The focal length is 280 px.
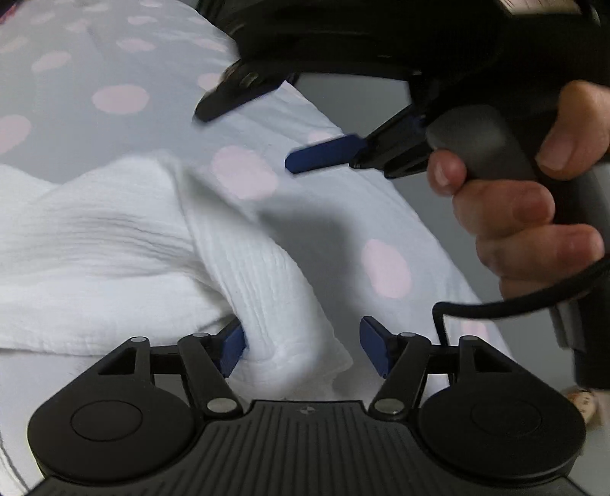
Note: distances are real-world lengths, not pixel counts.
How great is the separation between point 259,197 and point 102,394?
196mm

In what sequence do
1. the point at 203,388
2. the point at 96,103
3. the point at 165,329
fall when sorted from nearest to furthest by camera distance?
the point at 203,388, the point at 165,329, the point at 96,103

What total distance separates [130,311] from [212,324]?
0.049 metres

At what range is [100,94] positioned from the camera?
19.5 centimetres

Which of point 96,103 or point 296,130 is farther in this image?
point 296,130

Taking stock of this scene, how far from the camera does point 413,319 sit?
10.14 inches

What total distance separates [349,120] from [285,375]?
1.268 metres

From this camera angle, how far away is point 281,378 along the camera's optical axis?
131 millimetres

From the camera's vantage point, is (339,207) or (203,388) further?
(339,207)

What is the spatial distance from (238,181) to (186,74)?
0.196m

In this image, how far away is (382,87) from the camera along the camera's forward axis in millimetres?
1018

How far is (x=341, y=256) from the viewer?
0.246 m

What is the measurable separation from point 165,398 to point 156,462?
0.021 meters

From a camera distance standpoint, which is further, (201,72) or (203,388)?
(201,72)

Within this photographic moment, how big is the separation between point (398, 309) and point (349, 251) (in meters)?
0.073

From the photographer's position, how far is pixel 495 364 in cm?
7.3

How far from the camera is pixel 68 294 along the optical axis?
11.5 centimetres

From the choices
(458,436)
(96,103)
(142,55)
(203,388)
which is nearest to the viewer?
(458,436)

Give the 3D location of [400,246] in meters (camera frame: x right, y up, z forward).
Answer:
(0.104, 0.010, 0.302)

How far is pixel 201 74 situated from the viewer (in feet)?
0.962

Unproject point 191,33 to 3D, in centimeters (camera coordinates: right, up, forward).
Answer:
(-20.8, 40.3, 36.0)

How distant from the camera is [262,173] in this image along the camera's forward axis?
24.6cm

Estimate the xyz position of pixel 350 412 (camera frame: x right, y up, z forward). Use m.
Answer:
(0.010, -0.037, 0.059)
